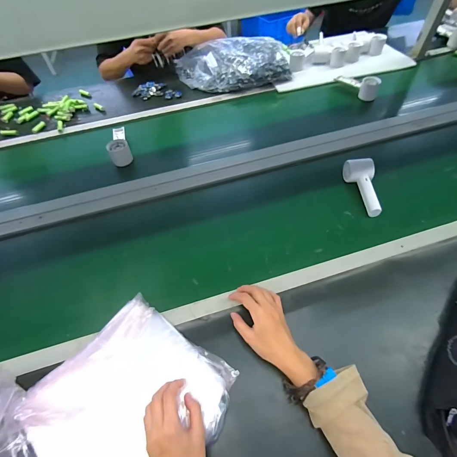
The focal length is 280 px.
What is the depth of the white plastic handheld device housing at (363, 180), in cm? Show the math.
Edges: (362, 158), (372, 217)
Physical size ≈ 14.5 cm
Size in the image = √((372 - 362)² + (217 - 158)²) = 60 px
Depth = focal length · physical size / size in the image = 280 · 14.5 / 60 = 67.7 cm
